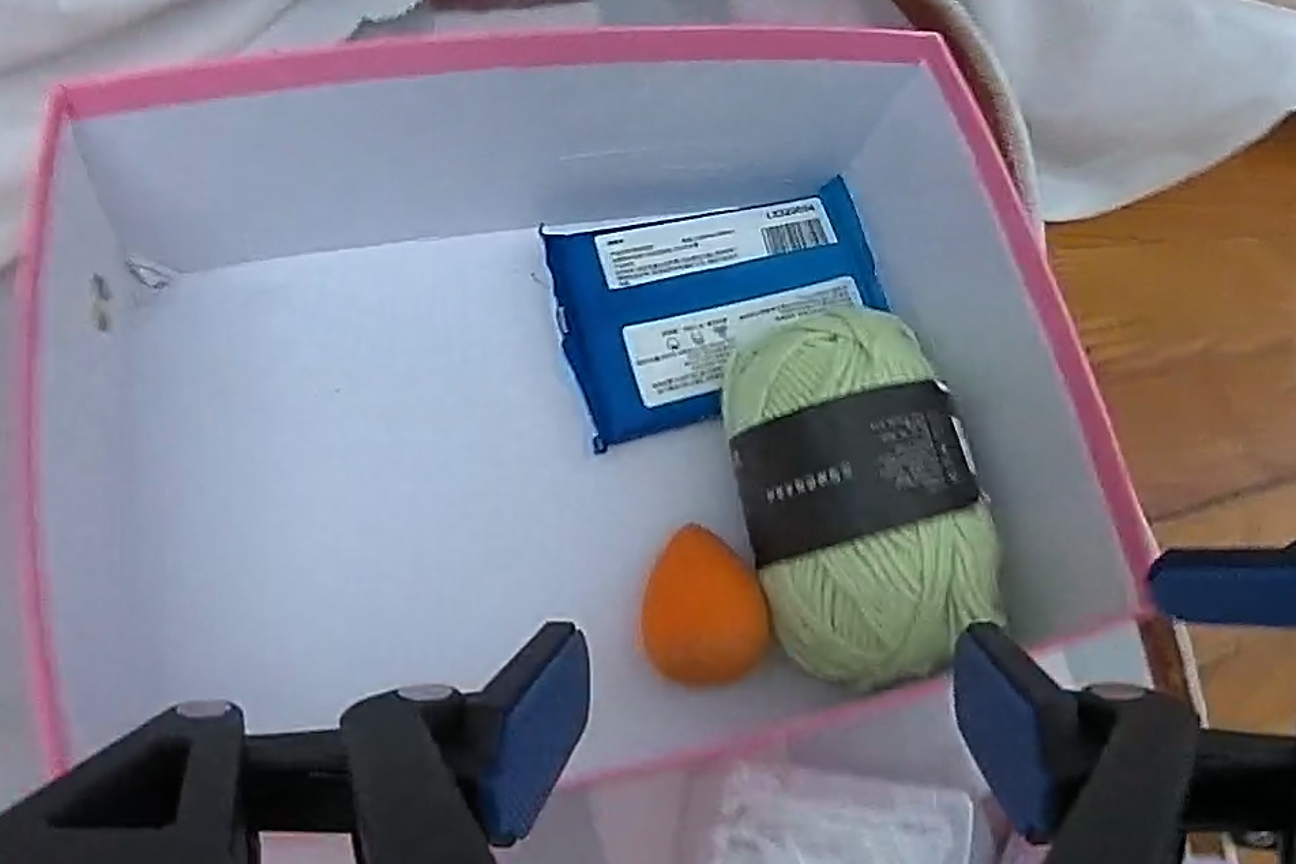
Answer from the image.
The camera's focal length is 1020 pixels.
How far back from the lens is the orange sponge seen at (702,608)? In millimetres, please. 312 millimetres
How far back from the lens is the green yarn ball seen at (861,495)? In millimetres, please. 300 millimetres
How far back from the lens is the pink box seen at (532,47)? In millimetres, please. 283 millimetres
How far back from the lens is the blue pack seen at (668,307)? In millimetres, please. 363 millimetres
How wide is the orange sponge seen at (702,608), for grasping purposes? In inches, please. 1.8 inches
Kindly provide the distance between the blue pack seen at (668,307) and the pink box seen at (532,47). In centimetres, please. 11.3 centimetres
